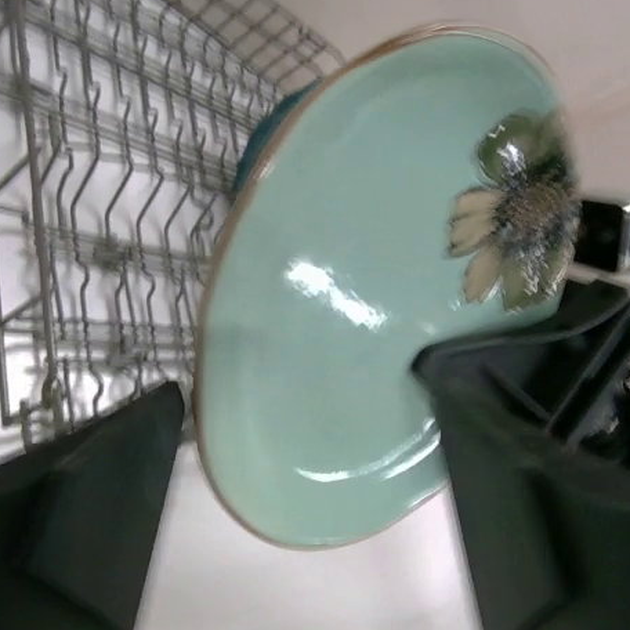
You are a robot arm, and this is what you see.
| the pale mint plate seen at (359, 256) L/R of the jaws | right |
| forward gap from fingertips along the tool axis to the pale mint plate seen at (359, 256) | 2.4 inches |
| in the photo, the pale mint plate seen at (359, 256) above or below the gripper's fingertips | above |
